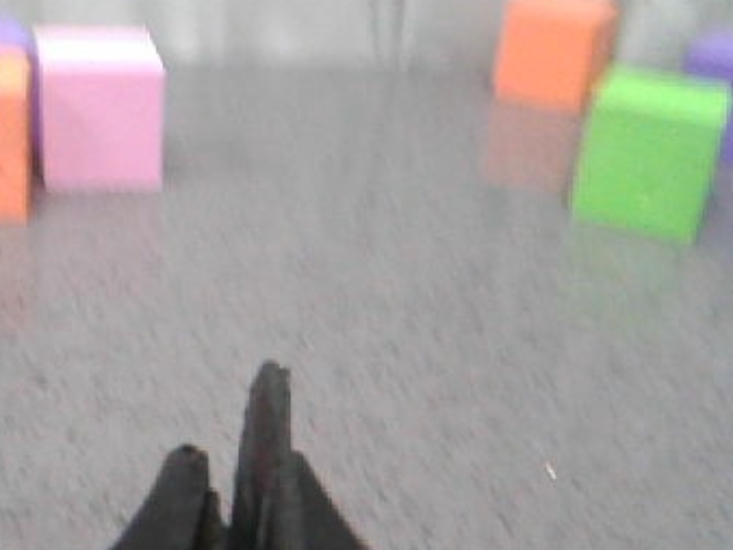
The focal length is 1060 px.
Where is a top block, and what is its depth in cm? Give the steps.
Position in the image: (560, 29)
Opposite edges: (503, 36), (607, 56)
Size in pixels = sqrt((607 - 503)**2 + (56 - 36)**2) = 106 px
Physical size ~ 7.1 cm
Distance = focal length * physical size / size in pixels = 1060 * 7.1 / 106 = 71.0 cm
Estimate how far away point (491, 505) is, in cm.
33.5
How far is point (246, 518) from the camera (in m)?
0.108
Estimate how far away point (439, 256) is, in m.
0.497
